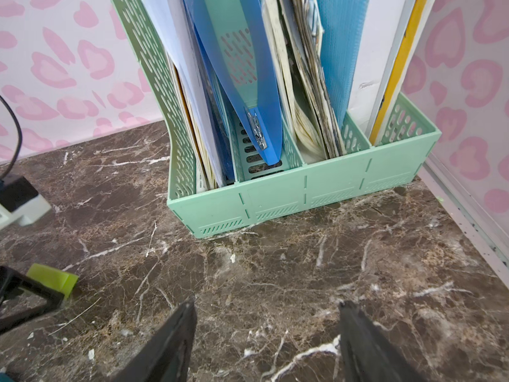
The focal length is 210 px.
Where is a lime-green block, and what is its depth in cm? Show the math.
Location: (56, 279)
Edges: (32, 264), (72, 288)
Span in the image = sqrt((72 - 32)^2 + (288 - 264)^2) = 47 px
Physical span ≈ 5.8 cm
Distance from the camera = focal length * physical span / span in the image = 210 * 5.8 / 47 = 25.9 cm
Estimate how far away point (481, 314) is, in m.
0.22
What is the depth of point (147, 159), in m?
0.42
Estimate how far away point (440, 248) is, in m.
0.26
